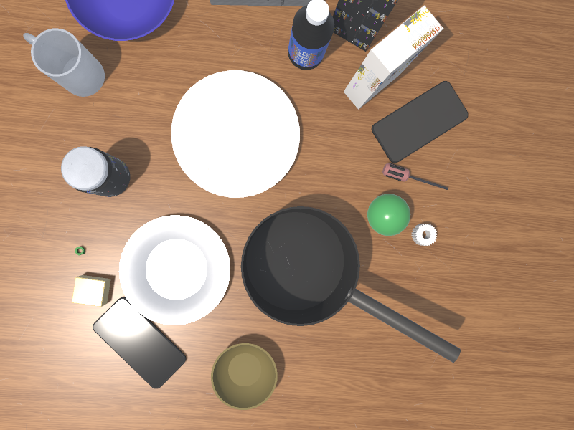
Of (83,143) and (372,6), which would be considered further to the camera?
(83,143)

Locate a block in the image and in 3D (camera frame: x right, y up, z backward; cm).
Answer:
(91,290), at (-29.7, -11.5, -69.1)

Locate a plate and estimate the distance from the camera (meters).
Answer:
(174, 270), 0.724 meters

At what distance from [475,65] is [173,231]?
57.3 cm

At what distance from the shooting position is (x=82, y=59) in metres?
0.638

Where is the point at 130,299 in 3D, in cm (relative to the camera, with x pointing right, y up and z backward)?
(-24.3, -13.2, -70.6)

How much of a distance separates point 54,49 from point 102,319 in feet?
1.353

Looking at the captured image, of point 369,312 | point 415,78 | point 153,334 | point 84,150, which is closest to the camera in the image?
point 84,150

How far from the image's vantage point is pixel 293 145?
730 mm

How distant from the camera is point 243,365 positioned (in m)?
0.728

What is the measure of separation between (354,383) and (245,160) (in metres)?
0.404

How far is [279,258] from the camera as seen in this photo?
28.98 inches

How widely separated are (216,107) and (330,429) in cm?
55.4

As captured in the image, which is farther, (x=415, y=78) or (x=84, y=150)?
(x=415, y=78)

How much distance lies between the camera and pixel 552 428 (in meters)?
0.764

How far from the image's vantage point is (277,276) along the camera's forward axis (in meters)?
0.735

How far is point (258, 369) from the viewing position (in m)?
0.730

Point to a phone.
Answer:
(139,343)

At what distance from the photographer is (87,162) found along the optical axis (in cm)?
60.9

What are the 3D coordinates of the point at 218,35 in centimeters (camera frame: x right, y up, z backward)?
(-11.1, 29.2, -74.2)
